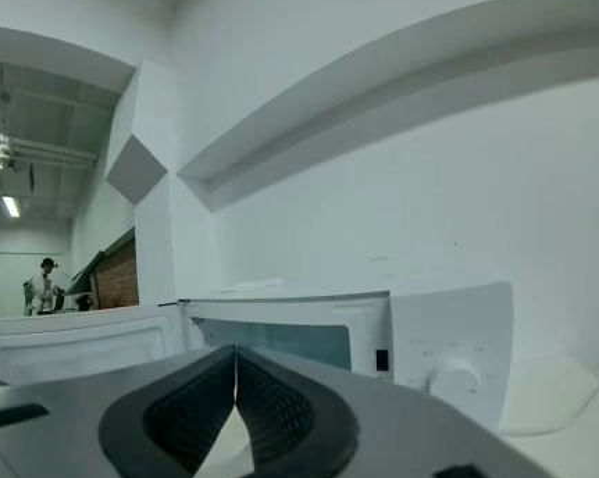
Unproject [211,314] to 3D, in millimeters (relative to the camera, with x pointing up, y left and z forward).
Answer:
(-121, 134, 299)

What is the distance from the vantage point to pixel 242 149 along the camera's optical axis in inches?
26.90

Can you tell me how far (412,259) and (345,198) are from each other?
0.222 m

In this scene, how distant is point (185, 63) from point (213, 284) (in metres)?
1.049

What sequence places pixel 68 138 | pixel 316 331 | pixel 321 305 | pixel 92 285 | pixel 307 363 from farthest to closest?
pixel 68 138
pixel 92 285
pixel 316 331
pixel 321 305
pixel 307 363

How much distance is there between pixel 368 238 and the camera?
0.535 m

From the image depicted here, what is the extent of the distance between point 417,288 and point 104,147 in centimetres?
298.0

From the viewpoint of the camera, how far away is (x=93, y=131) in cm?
171.1

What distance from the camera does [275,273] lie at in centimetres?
65.4

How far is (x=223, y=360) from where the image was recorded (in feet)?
0.283

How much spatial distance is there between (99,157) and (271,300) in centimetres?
310.9

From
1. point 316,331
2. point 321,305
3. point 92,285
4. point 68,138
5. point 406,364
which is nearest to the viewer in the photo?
point 406,364

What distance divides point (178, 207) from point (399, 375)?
30.67 inches

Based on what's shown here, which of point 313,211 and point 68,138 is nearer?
point 313,211

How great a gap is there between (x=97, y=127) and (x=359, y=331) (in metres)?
3.325

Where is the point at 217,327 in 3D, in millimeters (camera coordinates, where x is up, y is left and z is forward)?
(-184, 161, 388)

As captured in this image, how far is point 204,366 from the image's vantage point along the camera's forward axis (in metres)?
0.076

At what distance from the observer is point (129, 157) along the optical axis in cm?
64.2

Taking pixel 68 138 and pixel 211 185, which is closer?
pixel 211 185

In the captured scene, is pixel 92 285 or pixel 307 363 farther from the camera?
pixel 92 285

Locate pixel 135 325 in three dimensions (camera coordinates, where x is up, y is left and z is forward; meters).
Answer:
(-0.139, 0.247, 0.246)

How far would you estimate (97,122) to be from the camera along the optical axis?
1646mm

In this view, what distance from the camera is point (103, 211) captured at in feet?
4.711
